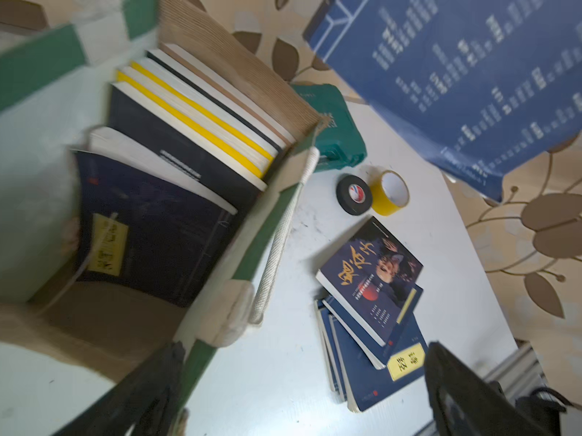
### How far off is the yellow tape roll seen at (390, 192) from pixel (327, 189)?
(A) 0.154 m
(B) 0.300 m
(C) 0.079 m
(A)

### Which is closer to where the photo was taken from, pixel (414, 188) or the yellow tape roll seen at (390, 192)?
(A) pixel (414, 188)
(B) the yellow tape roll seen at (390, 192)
(B)

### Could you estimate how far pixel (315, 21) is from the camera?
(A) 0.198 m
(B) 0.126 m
(B)

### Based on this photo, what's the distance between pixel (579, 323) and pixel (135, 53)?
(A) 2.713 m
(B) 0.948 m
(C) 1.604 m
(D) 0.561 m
(B)

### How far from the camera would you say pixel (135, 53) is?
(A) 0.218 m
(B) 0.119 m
(A)

